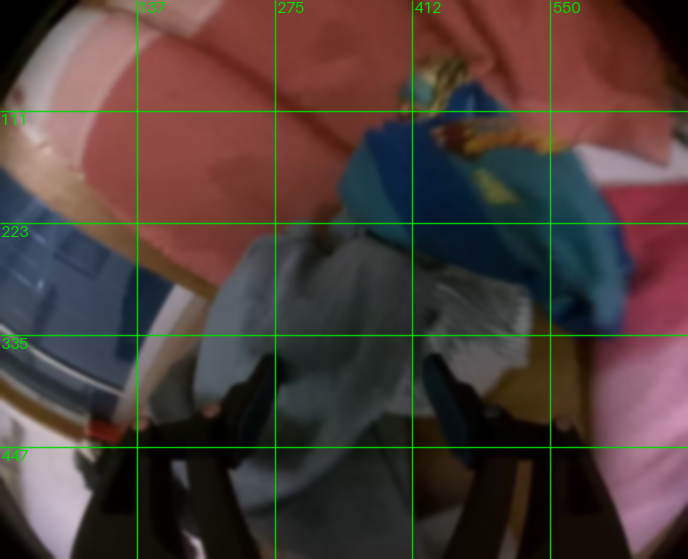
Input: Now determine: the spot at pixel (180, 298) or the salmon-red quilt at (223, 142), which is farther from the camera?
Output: spot at pixel (180, 298)
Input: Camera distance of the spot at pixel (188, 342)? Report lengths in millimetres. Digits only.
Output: 459
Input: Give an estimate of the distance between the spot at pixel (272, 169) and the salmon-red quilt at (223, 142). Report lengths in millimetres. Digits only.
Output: 66
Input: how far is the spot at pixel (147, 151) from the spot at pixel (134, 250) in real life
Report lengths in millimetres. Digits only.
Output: 163
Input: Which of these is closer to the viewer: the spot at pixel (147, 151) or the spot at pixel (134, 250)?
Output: spot at pixel (147, 151)
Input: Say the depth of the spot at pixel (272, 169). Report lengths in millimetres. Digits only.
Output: 266
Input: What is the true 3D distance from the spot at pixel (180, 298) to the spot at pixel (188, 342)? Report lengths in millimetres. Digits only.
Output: 100
